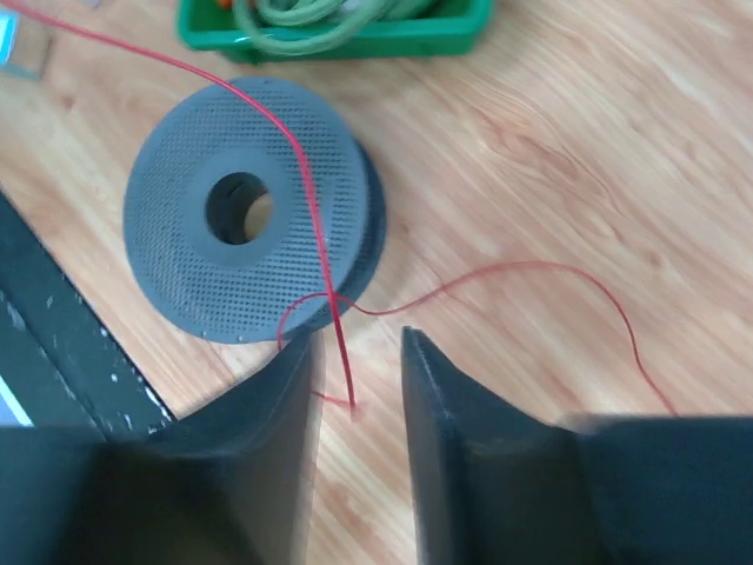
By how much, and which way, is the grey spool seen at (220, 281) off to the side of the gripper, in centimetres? For the grey spool seen at (220, 281): 9.9 centimetres to the left.
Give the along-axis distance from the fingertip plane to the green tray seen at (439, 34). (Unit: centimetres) 27.2 centimetres in the pointing direction.
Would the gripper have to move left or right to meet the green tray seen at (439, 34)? Right for the green tray seen at (439, 34).
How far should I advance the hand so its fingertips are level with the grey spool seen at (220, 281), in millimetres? Around 154 millimetres forward.
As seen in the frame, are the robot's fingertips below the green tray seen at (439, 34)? Yes.
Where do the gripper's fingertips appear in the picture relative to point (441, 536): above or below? In the picture, the gripper's fingertips are above point (441, 536).
